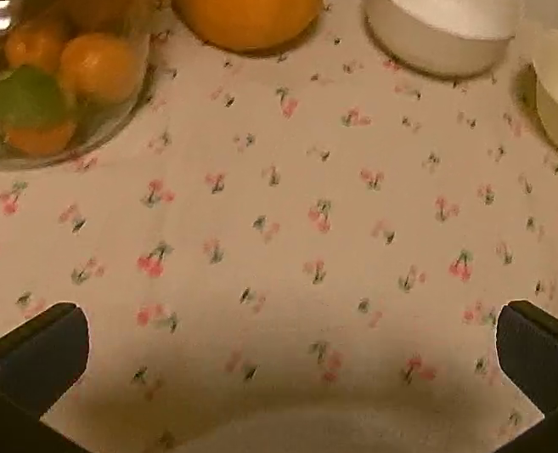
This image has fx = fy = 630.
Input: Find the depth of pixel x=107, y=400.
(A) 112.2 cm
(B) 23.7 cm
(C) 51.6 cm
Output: B
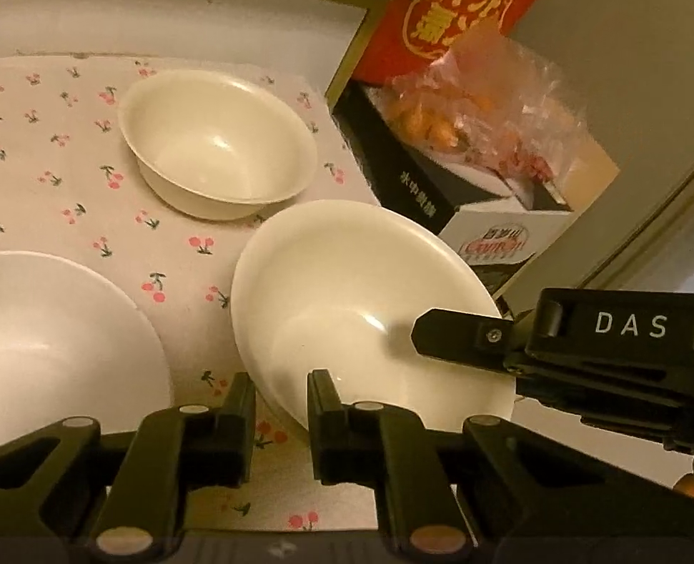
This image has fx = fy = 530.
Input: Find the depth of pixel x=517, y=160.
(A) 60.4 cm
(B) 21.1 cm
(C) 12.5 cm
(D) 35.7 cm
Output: A
